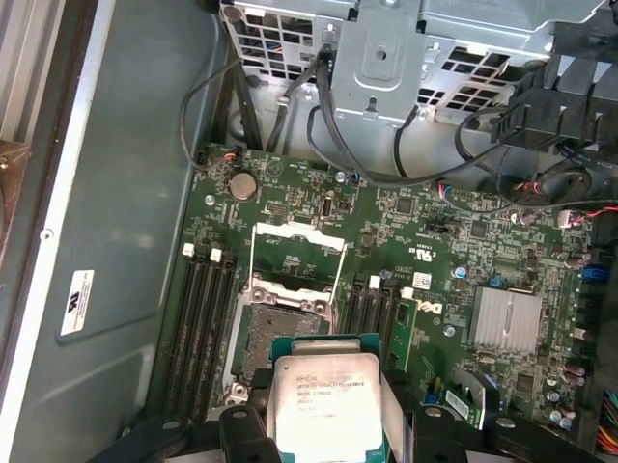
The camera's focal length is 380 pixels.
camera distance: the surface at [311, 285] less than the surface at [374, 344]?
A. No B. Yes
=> A
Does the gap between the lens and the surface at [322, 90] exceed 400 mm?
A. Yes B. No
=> B
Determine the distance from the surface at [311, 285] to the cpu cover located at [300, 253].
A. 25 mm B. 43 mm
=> A
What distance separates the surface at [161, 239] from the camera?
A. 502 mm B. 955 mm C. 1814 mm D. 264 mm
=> D
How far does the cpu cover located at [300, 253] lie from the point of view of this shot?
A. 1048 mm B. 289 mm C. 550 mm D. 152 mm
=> B
